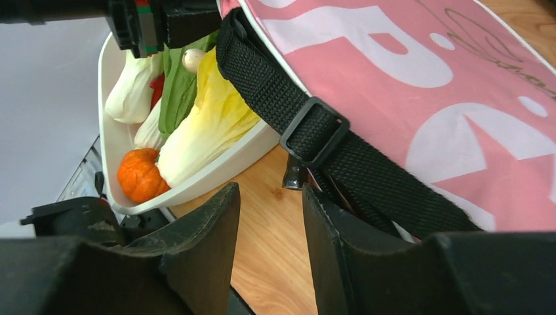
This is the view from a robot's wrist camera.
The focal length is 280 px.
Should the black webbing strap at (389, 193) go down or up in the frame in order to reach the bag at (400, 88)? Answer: up
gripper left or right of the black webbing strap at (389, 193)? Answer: left
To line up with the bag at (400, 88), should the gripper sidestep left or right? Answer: right
